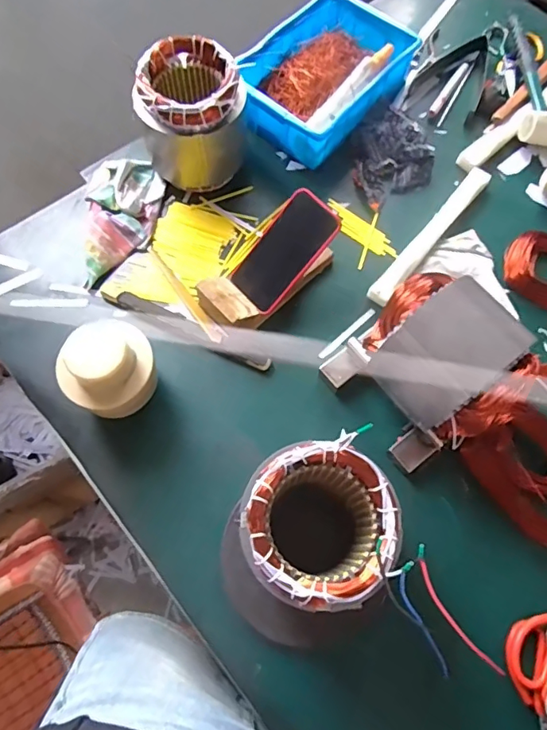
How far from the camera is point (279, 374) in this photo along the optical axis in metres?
0.678

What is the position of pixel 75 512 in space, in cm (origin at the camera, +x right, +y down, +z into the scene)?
(-50.5, 37.6, 125.1)

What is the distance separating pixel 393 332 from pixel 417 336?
0.093 ft

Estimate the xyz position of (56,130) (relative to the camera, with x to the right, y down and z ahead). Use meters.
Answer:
(-0.667, -0.724, 1.514)

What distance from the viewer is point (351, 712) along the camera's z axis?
548 millimetres

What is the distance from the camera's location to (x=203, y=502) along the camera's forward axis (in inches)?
24.66

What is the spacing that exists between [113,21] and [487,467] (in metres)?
1.487

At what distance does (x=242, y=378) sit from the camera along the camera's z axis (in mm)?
672

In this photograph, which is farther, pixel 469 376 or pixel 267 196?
pixel 267 196

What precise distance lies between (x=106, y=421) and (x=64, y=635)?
0.368 meters

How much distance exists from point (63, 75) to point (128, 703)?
1.540m

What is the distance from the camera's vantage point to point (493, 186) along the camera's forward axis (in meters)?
0.805

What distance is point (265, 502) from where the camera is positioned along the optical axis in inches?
17.97

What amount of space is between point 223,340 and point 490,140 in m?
0.564

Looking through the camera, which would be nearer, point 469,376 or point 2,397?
point 469,376

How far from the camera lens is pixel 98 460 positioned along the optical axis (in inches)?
24.38

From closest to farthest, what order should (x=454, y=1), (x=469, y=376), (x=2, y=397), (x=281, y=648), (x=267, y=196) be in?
(x=469, y=376), (x=281, y=648), (x=267, y=196), (x=454, y=1), (x=2, y=397)

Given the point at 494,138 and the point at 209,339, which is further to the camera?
the point at 494,138

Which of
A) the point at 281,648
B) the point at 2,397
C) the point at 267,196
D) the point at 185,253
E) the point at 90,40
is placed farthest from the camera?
the point at 90,40

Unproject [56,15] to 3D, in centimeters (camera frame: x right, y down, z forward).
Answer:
(-55.3, -88.8, 124.9)

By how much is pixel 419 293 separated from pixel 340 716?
0.475 m

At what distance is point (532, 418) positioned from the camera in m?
0.628

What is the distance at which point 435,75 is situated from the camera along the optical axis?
888 mm
